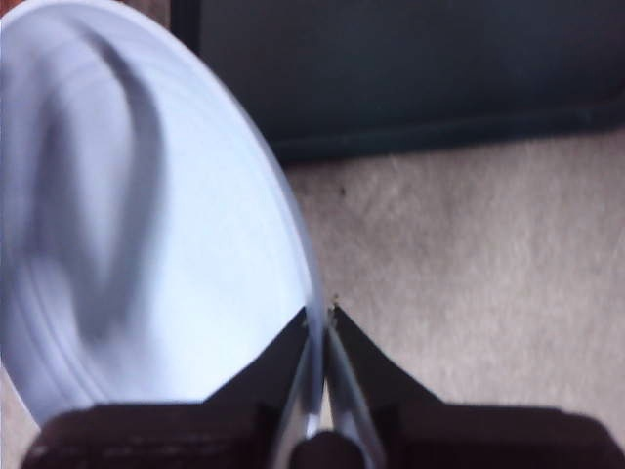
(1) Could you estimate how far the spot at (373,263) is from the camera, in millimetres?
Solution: 233
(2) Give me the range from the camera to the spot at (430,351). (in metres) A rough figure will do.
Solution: 0.22
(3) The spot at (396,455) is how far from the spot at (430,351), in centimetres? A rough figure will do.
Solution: 17
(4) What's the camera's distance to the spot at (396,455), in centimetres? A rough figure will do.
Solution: 6
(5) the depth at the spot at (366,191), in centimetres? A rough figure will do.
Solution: 23
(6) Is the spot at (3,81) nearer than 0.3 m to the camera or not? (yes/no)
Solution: Yes.
